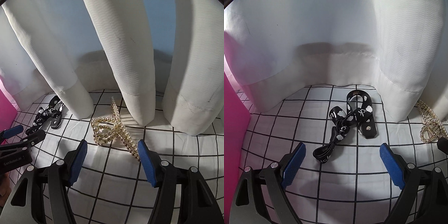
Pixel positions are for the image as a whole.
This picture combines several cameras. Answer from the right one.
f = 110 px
What is the depth value of the checked cloth at column 343, row 178? 0.111m
Which is at a greater distance from the camera, the spot at column 285, row 54 or the spot at column 291, row 74? the spot at column 291, row 74
distance the checked cloth at column 343, row 178 and the spot at column 402, row 128 0.121m
the depth at the spot at column 323, row 80? 0.204m
Can you tell if the spot at column 402, row 128 is more than 0.12m away from the camera? (Y/N) Y
How far away from the viewer does the spot at column 307, row 174 sit? 0.115m
